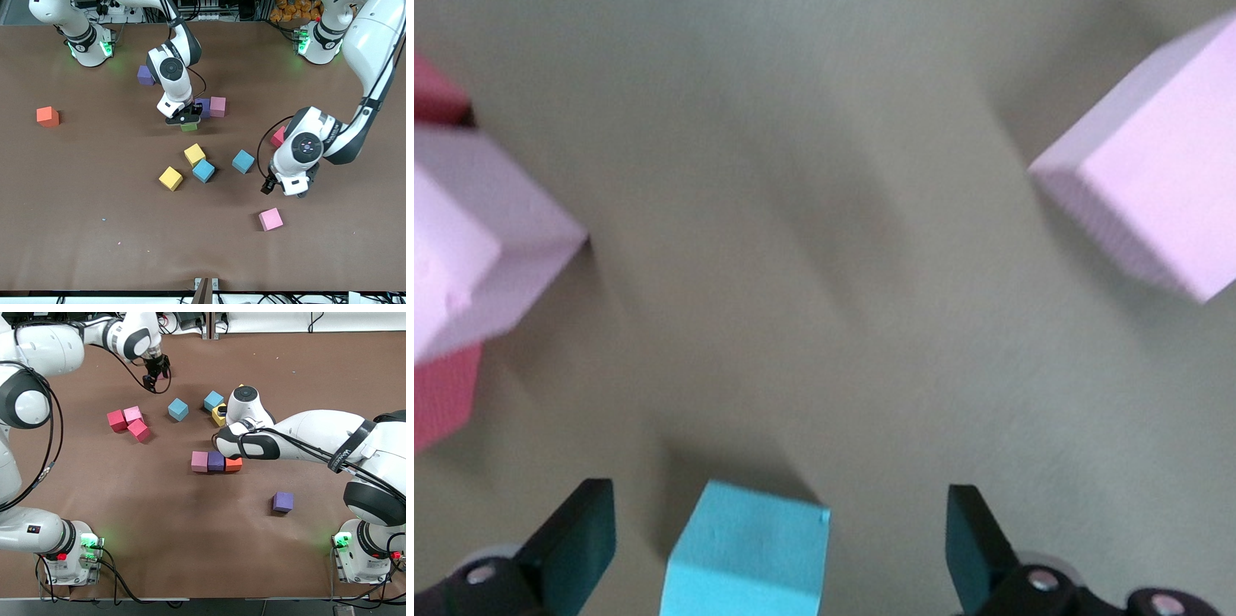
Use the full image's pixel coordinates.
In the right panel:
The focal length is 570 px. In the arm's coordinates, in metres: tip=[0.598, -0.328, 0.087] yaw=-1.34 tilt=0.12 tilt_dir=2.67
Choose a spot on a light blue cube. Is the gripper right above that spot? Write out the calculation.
Light blue cube: pixel (748, 564)
Going straight down, the gripper lands at: (809, 401)
Error right in the image ≈ -0.021 m
Error up in the image ≈ -0.050 m
Image right, in the arm's axes = (cos(yaw), sin(yaw)) = (cos(-1.34), sin(-1.34)) = (0.229, -0.973)
Image up, in the arm's axes = (-sin(yaw), cos(yaw)) = (0.973, 0.229)
Move = error right × image right + error up × image up = -0.021 × (0.229, -0.973) + (-0.050) × (0.973, 0.229) = (-0.053, 0.009) m
Target = tip + move = (0.598, -0.328) + (-0.053, 0.009) = (0.545, -0.319) m
Length of the move = √((-0.053)² + 0.009²) = 0.054 m
Lined up (within 0.02 m)? 0.054 ≥ 0.02, so no
